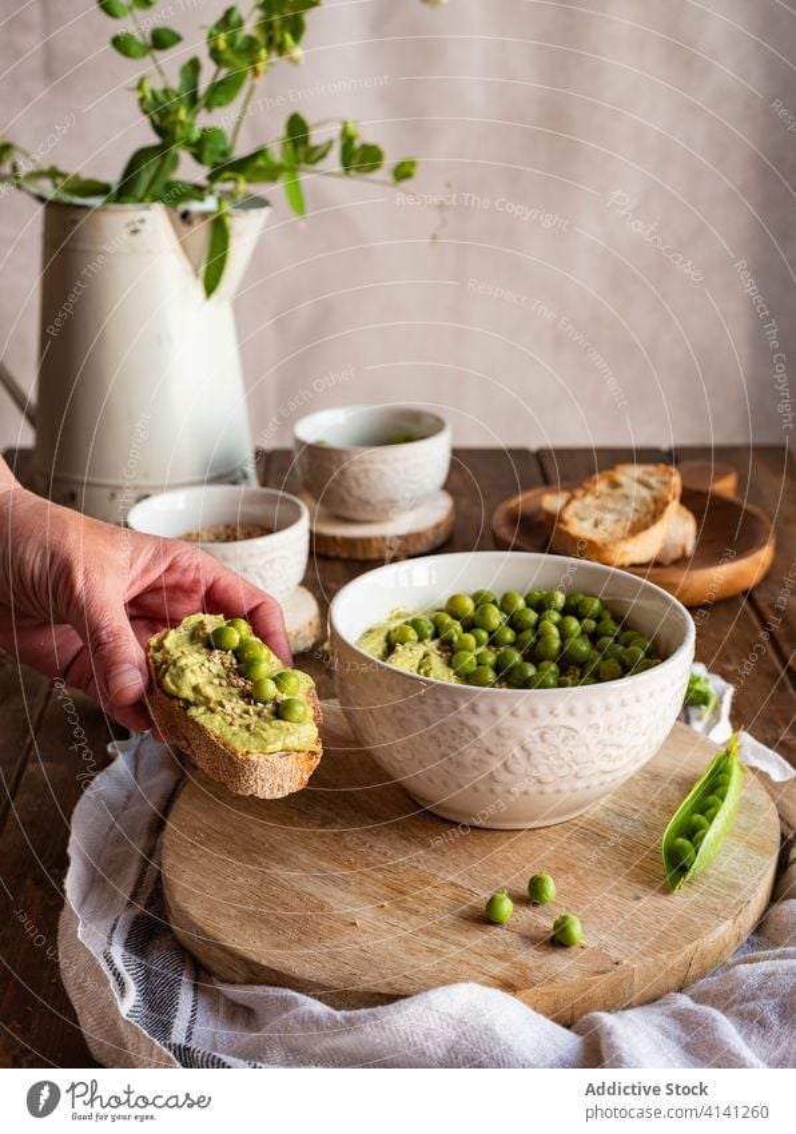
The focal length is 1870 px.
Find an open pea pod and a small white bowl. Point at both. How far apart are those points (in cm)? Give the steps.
Open pea pod: at (704, 818), depth ≈ 68.0 cm
Small white bowl: at (506, 725), depth ≈ 65.0 cm
Offset in the image plane ≈ 8.2 cm
Depth offset = 68.0 − 65.0 = 3.0 cm
Total distance = √(offset in the image plane² + depth offset²) = √(8.2² + 3.0²) = 8.7 cm
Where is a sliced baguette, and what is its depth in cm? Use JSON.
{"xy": [226, 756], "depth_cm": 66.6}
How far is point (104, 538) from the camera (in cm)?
75.3
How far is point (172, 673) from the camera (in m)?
0.690
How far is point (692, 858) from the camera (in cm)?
66.4
